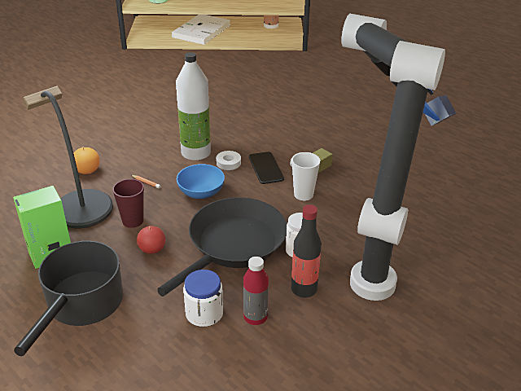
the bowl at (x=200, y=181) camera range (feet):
5.9
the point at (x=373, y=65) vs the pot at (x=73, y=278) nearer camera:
pot at (x=73, y=278)
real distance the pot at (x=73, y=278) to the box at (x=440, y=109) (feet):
3.3
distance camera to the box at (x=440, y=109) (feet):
5.6
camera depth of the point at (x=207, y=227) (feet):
5.4
